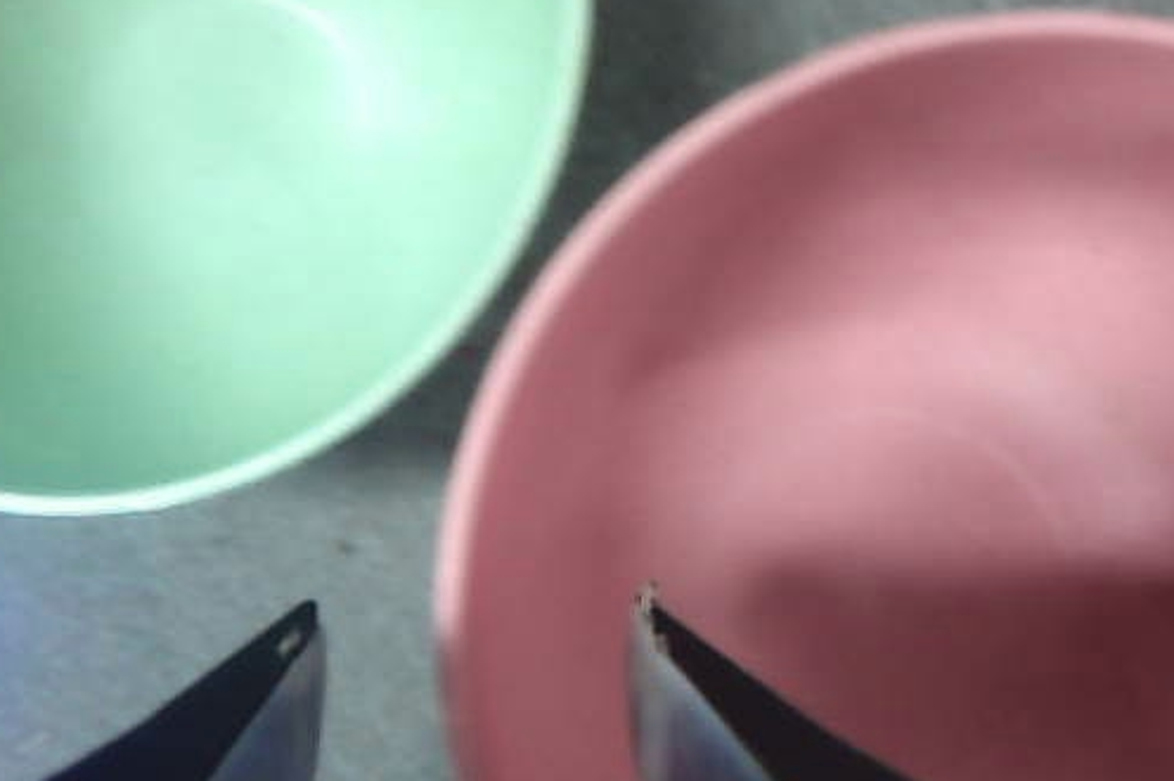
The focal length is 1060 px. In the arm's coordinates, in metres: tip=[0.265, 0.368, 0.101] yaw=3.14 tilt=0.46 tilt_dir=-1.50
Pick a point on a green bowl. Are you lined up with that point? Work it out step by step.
Green bowl: pixel (128, 143)
Going straight down, the gripper lands at: (477, 629)
Error right in the picture ≈ -0.076 m
Error up in the picture ≈ 0.091 m
Picture right, in the arm's axes = (cos(yaw), sin(yaw)) = (cos(3.14), sin(3.14)) = (-1.000, 0.002)
Picture up, in the arm's axes = (-sin(yaw), cos(yaw)) = (-0.002, -1.000)
Move = error right * picture right + error up * picture up = -0.076 * (-1.000, 0.002) + 0.091 * (-0.002, -1.000) = (0.076, -0.091) m
Goal = tip + move = (0.265, 0.368) + (0.076, -0.091) = (0.341, 0.277) m
Length of the move = sqrt(0.076^2 + (-0.091)^2) = 0.119 m
Lined up (within 0.02 m)? 0.119 >= 0.02, so no
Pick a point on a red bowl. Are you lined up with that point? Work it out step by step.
Red bowl: pixel (886, 450)
Going straight down, the gripper lands at: (477, 629)
Error right in the picture ≈ 0.075 m
Error up in the picture ≈ 0.027 m
Picture right, in the arm's axes = (cos(yaw), sin(yaw)) = (cos(3.14), sin(3.14)) = (-1.000, 0.002)
Picture up, in the arm's axes = (-sin(yaw), cos(yaw)) = (-0.002, -1.000)
Move = error right * picture right + error up * picture up = 0.075 * (-1.000, 0.002) + 0.027 * (-0.002, -1.000) = (-0.075, -0.027) m
Goal = tip + move = (0.265, 0.368) + (-0.075, -0.027) = (0.190, 0.341) m
Length of the move = sqrt((-0.075)^2 + (-0.027)^2) = 0.080 m
Lined up (within 0.02 m)? 0.080 >= 0.02, so no
